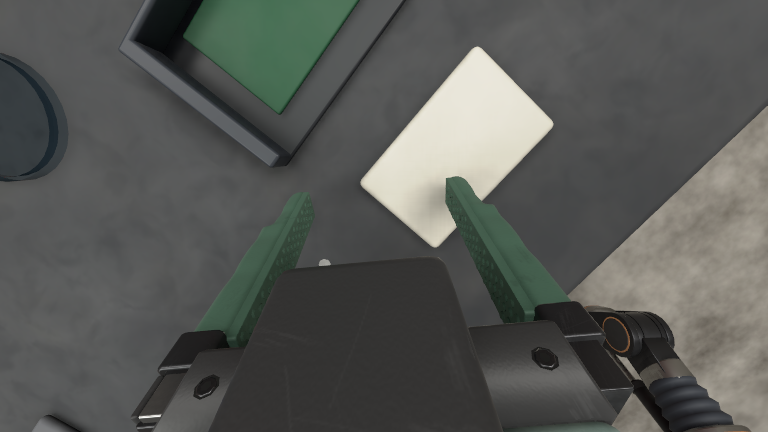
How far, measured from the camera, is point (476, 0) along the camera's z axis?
164mm

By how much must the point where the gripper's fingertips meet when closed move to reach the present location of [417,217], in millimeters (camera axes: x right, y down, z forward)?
(26, 12, 16)

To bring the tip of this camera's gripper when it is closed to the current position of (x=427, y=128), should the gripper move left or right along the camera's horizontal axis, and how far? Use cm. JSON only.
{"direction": "right", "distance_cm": 3.0}

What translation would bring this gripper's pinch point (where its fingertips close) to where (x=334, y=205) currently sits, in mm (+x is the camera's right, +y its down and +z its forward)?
(-31, 4, 23)

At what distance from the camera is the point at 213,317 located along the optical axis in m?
0.085

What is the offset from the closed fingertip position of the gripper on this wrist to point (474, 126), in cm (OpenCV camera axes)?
(5.9, -4.4, 0.3)

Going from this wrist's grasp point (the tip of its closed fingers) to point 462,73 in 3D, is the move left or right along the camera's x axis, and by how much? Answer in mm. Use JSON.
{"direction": "right", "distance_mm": 50}

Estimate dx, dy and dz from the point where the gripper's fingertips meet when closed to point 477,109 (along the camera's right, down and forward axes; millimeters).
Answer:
(60, -54, 1)

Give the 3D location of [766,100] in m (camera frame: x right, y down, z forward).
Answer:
(0.241, -0.073, 0.175)

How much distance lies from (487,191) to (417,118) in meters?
0.065

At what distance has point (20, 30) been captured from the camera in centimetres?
16.9

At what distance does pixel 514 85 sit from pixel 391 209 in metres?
0.106

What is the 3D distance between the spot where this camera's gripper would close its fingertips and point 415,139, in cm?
4.3

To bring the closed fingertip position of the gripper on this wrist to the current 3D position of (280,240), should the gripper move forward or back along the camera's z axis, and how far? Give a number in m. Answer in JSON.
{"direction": "back", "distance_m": 0.048}

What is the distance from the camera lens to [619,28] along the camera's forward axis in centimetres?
16.6

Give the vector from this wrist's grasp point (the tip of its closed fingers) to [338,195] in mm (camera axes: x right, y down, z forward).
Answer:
(-28, -3, 22)

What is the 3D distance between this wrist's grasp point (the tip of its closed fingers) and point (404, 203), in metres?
0.022

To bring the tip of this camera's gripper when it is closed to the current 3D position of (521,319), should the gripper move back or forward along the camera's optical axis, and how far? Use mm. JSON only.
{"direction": "back", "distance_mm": 89}

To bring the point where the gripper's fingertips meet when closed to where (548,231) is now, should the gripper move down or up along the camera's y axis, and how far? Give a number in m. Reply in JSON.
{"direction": "down", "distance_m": 0.022}

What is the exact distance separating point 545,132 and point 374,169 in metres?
0.109
